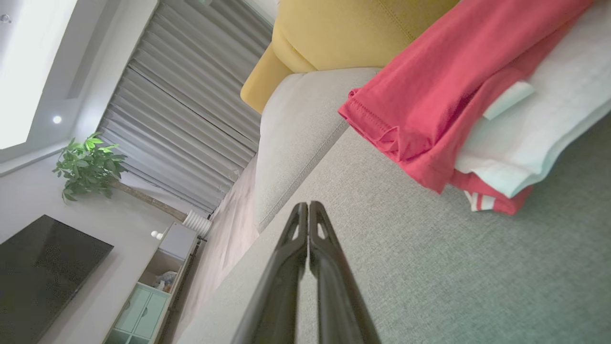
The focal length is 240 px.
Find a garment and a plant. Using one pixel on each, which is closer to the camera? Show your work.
Garment: pixel (448, 104), depth ≈ 14.1 cm
Plant: pixel (88, 164), depth ≈ 262.7 cm
Compare the depths: 14.1 < 262.7
Closer to the camera: garment
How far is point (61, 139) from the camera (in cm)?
302.3
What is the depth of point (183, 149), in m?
3.522
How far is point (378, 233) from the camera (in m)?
0.198
